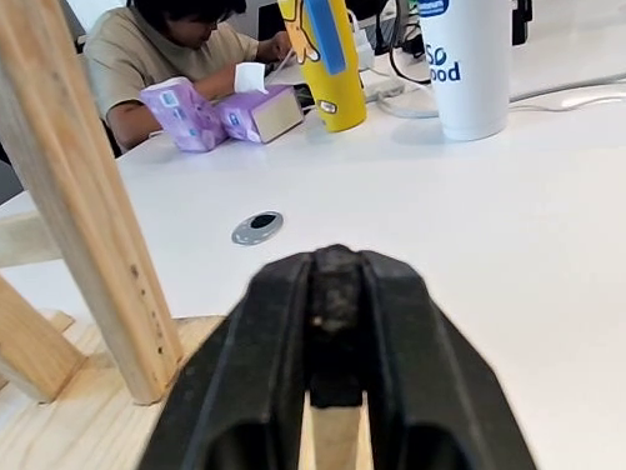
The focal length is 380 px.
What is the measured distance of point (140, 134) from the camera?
0.93 m

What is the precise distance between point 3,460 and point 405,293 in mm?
281

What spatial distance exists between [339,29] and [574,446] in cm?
46.8

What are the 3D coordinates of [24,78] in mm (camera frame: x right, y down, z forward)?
(-99, -53, 135)

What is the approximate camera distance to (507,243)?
269 mm

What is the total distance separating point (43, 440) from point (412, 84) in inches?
24.60

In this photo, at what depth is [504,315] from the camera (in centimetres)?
22.2

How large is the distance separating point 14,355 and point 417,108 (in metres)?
0.51

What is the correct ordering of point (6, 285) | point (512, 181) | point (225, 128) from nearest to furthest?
1. point (6, 285)
2. point (512, 181)
3. point (225, 128)

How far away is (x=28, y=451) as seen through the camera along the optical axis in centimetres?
22.3

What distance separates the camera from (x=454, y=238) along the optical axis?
291mm

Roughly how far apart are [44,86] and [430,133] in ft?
1.31

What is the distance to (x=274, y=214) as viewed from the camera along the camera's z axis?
41.2 cm

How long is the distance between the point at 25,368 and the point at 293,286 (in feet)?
0.83

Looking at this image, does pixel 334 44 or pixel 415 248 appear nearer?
pixel 415 248

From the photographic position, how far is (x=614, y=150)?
0.31 metres

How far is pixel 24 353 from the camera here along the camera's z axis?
24.2 centimetres

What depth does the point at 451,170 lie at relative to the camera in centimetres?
37.2

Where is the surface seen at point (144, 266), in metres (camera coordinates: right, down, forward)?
(-0.089, 0.017, 0.203)

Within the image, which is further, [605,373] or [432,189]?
[432,189]

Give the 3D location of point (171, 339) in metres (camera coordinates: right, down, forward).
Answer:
(-0.085, 0.063, 0.229)

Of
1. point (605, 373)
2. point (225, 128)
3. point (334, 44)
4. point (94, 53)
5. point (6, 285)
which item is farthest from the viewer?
point (94, 53)

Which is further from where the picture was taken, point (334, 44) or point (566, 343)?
point (334, 44)
